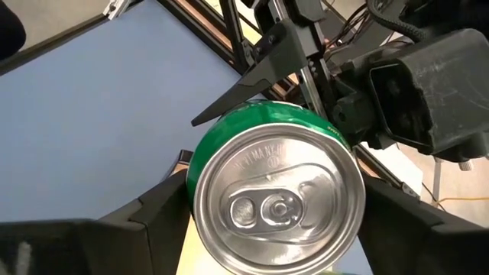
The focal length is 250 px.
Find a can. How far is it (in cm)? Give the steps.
Pixel: (276, 187)
Edge pixels: (187, 187), (364, 187)
Apparent size = 364 - 187 = 177 px
Real size ≈ 6.0 cm
Distance = focal length * real size / apparent size = 250 * 6.0 / 177 = 8.5 cm
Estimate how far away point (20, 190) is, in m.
0.302
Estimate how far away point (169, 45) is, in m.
0.477
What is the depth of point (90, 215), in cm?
32.3
